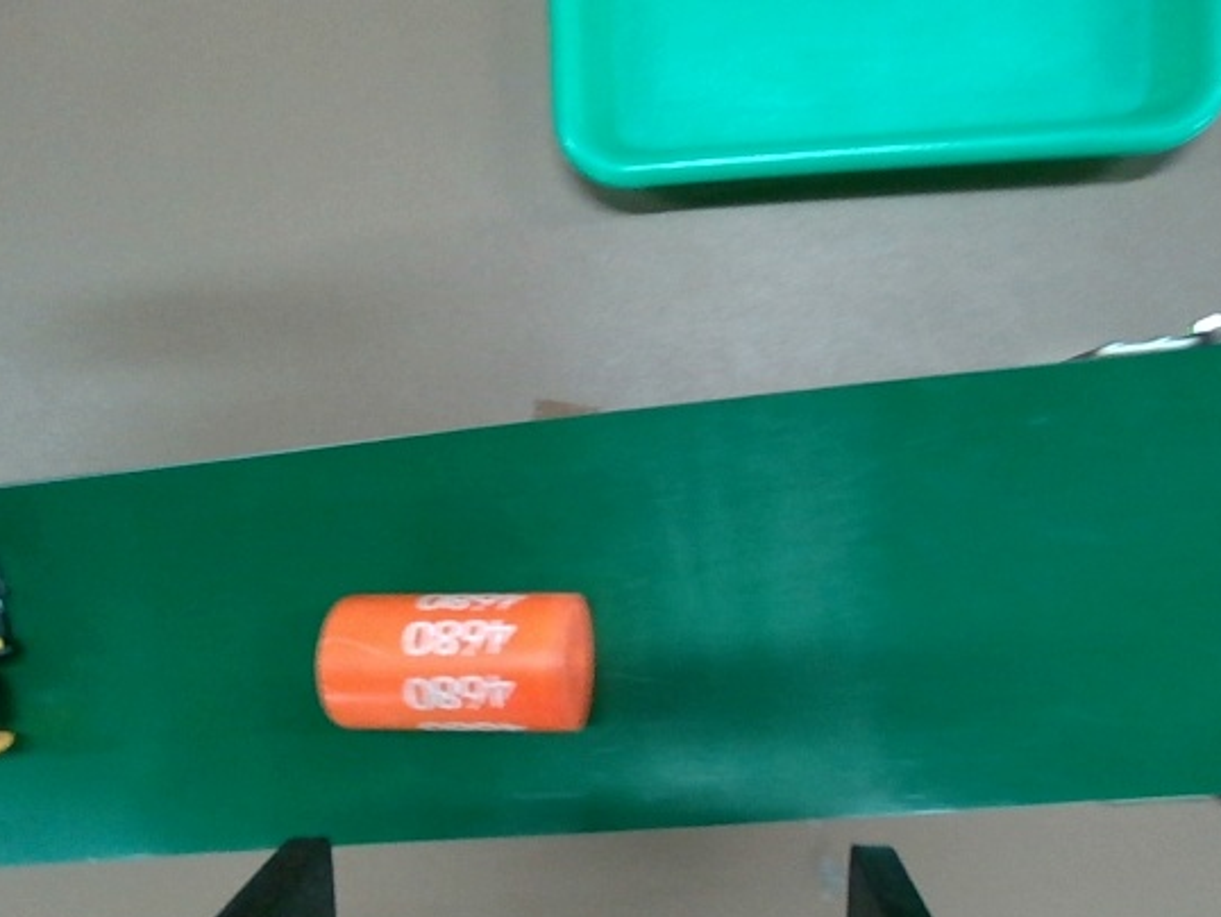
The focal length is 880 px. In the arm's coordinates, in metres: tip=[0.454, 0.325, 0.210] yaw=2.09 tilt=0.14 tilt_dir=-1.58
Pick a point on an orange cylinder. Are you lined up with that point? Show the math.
Orange cylinder: at (407, 659)
Going straight down, the gripper lands at: (672, 701)
Gap right in the picture ~ -0.082 m
Gap up in the picture ~ 0.019 m
Picture right, in the arm's axes = (cos(yaw), sin(yaw)) = (cos(2.09), sin(2.09)) = (-0.496, 0.868)
Picture up, in the arm's axes = (-sin(yaw), cos(yaw)) = (-0.868, -0.496)
Move = gap right * picture right + gap up * picture up = -0.082 * (-0.496, 0.868) + 0.019 * (-0.868, -0.496) = (0.024, -0.081) m
Target = tip + move = (0.454, 0.325) + (0.024, -0.081) = (0.478, 0.244) m
Distance to move = sqrt(0.024**2 + (-0.081)**2) = 0.084 m
Lined up (within 0.02 m)? 0.084 >= 0.02, so no
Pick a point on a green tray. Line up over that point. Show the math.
Green tray: at (675, 89)
Going straight down, the gripper lands at: (672, 701)
Gap right in the picture ~ -0.001 m
Gap up in the picture ~ 0.239 m
Picture right, in the arm's axes = (cos(yaw), sin(yaw)) = (cos(2.09), sin(2.09)) = (-0.496, 0.868)
Picture up, in the arm's axes = (-sin(yaw), cos(yaw)) = (-0.868, -0.496)
Move = gap right * picture right + gap up * picture up = -0.001 * (-0.496, 0.868) + 0.239 * (-0.868, -0.496) = (-0.207, -0.119) m
Target = tip + move = (0.454, 0.325) + (-0.207, -0.119) = (0.247, 0.206) m
Distance to move = sqrt((-0.207)**2 + (-0.119)**2) = 0.239 m
Already lined up (within 0.02 m)? 0.239 >= 0.02, so no
